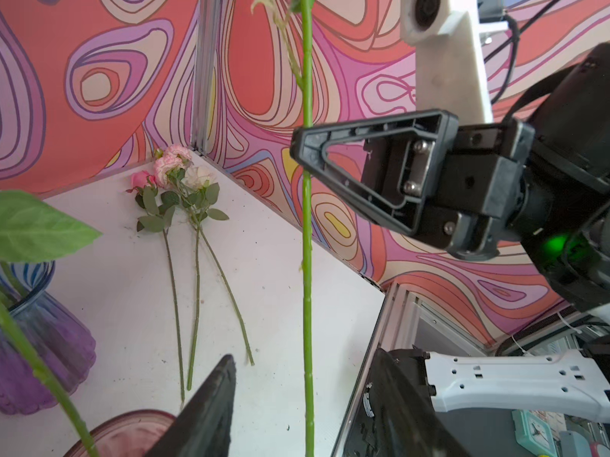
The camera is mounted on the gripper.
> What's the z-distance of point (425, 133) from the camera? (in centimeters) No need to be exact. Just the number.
14
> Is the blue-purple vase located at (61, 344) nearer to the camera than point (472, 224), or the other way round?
point (472, 224)
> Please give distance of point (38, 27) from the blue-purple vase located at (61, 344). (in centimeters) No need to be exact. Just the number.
48
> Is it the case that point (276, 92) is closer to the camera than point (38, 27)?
No
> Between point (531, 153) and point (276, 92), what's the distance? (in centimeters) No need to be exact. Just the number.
59
